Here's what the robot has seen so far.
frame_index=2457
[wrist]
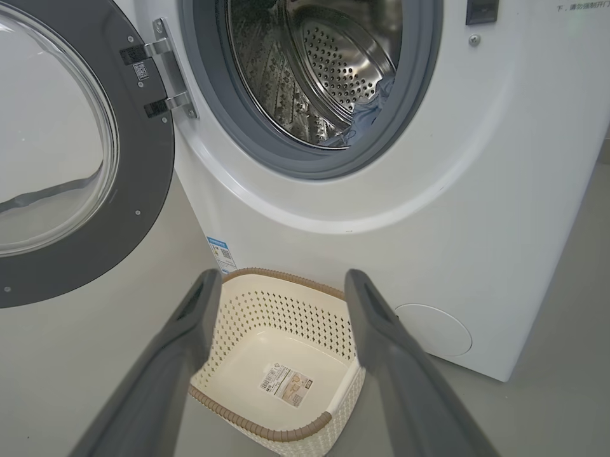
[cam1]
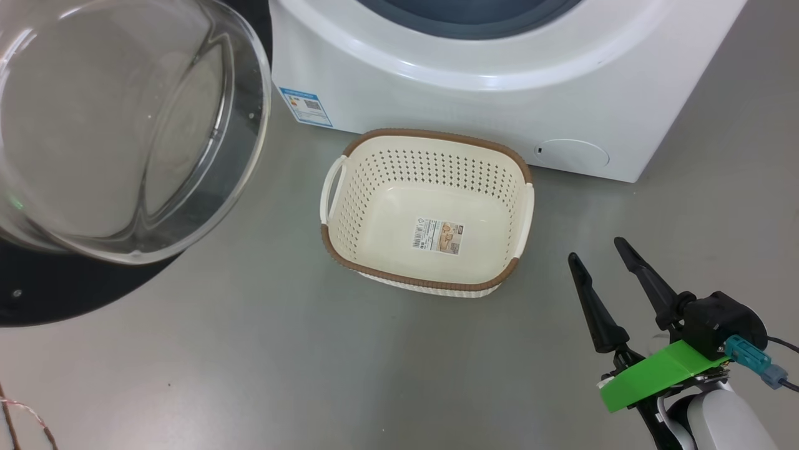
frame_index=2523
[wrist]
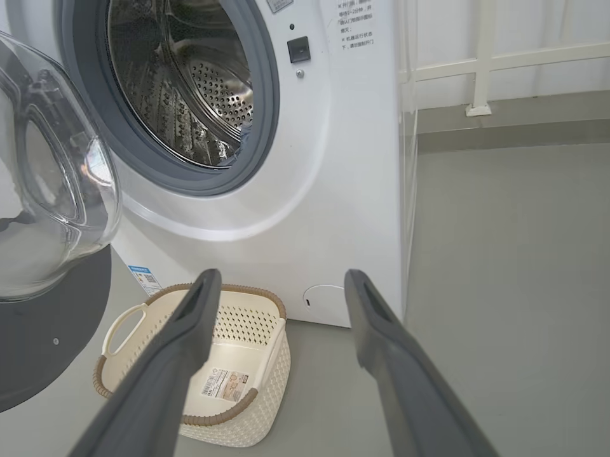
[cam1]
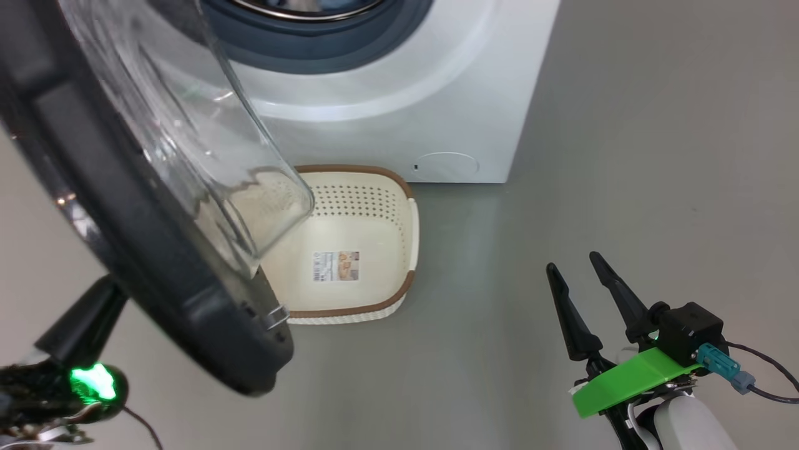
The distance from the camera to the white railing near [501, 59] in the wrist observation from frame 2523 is 0.917 metres.
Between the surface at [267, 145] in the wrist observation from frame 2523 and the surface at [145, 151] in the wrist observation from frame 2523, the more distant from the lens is the surface at [145, 151] in the wrist observation from frame 2523.
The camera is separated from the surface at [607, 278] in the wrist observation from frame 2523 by 0.563 metres.
